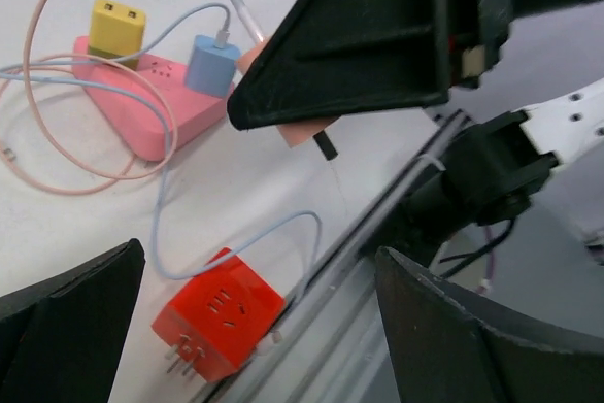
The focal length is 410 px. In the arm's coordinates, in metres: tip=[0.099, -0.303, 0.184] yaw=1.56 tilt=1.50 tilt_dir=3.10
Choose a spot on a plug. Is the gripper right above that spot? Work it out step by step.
Plug: at (214, 324)
Spot straight below the gripper: (154, 360)
Error right in the picture ≈ 0.023 m
Error up in the picture ≈ 0.011 m
Picture right, in the arm's axes = (cos(yaw), sin(yaw)) = (cos(1.56), sin(1.56)) = (0.011, 1.000)
Picture up, in the arm's axes = (-sin(yaw), cos(yaw)) = (-1.000, 0.011)
Move = error right × picture right + error up × picture up = 0.023 × (0.011, 1.000) + 0.011 × (-1.000, 0.011) = (-0.011, 0.023) m
Goal = tip + move = (0.099, -0.303) + (-0.011, 0.023) = (0.088, -0.280) m
Length of the move = √((-0.011)² + 0.023²) = 0.025 m
Lined up (within 0.02 m)? 0.025 ≥ 0.02, so no
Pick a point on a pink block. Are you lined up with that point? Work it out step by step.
Pink block: at (198, 110)
Spot straight below the gripper: (154, 360)
Error right in the picture ≈ -0.008 m (as if seen from straight overhead; perspective puts the point's pixel right of the landing spot)
Error up in the picture ≈ 0.200 m
Picture right, in the arm's axes = (cos(yaw), sin(yaw)) = (cos(1.56), sin(1.56)) = (0.011, 1.000)
Picture up, in the arm's axes = (-sin(yaw), cos(yaw)) = (-1.000, 0.011)
Move = error right × picture right + error up × picture up = -0.008 × (0.011, 1.000) + 0.200 × (-1.000, 0.011) = (-0.200, -0.006) m
Goal = tip + move = (0.099, -0.303) + (-0.200, -0.006) = (-0.101, -0.309) m
Length of the move = √((-0.200)² + (-0.006)²) = 0.200 m
Lined up (within 0.02 m)? 0.200 ≥ 0.02, so no
